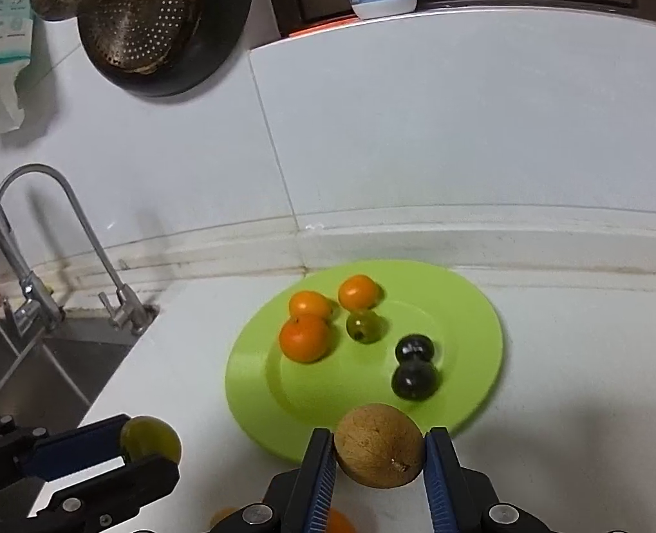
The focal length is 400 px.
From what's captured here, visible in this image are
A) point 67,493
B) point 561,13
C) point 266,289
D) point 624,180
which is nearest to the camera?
point 67,493

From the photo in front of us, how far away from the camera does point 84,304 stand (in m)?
0.577

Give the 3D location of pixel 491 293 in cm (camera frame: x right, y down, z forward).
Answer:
(14.6, 2.1, 33.6)

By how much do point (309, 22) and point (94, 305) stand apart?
50.3cm

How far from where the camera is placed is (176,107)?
0.390 m

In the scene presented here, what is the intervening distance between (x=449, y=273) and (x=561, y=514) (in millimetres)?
222

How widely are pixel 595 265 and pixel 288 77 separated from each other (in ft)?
1.114

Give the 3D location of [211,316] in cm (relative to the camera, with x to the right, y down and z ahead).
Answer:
(-12.8, 5.1, 42.1)

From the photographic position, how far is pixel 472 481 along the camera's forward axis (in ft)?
0.255

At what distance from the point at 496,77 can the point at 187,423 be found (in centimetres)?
38.1

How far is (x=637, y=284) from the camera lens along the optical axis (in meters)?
0.293

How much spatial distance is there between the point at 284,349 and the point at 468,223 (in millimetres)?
207

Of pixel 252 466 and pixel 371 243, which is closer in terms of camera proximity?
pixel 252 466

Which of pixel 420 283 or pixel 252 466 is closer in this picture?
pixel 252 466

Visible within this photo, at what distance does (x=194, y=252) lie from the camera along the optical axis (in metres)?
0.489

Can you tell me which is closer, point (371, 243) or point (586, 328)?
point (586, 328)

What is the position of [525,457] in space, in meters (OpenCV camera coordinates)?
(0.119, 0.113, 0.198)

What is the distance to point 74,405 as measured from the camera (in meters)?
0.372

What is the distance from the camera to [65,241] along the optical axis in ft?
1.962

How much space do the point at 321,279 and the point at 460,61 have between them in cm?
23.7

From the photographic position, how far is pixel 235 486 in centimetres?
23.4

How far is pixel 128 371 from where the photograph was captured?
14.97 inches

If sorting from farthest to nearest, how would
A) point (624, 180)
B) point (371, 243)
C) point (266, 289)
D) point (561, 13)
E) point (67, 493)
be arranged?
1. point (266, 289)
2. point (371, 243)
3. point (624, 180)
4. point (561, 13)
5. point (67, 493)
